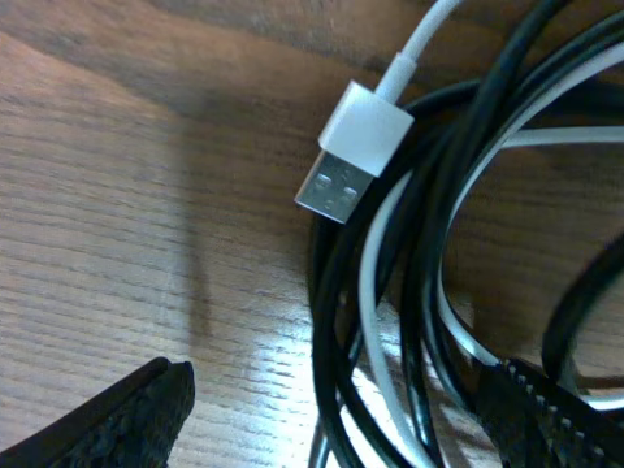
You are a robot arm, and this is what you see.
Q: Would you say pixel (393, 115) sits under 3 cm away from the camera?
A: no
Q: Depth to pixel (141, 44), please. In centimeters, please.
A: The depth is 9.2 cm.
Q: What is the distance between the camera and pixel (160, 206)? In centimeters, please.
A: That's 10.0 cm.
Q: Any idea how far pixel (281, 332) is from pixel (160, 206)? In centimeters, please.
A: Close to 4.2 cm.
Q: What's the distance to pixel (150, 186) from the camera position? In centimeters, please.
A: Depth: 10.0 cm.
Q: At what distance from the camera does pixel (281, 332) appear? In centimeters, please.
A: Somewhere near 10.5 cm.
